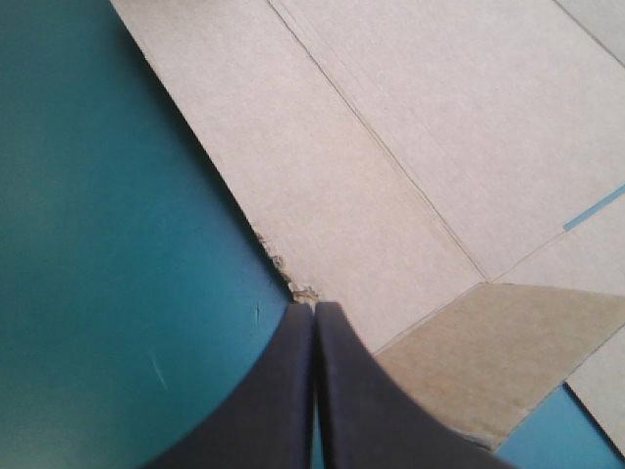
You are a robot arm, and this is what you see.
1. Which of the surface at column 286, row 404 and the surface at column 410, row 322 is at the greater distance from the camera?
The surface at column 410, row 322.
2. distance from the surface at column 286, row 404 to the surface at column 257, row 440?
0.010 metres.
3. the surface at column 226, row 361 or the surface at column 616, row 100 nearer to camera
The surface at column 226, row 361.
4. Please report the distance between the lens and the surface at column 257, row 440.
0.067 metres.
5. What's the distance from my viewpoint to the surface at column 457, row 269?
0.246 metres.
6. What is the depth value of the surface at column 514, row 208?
0.259 metres.
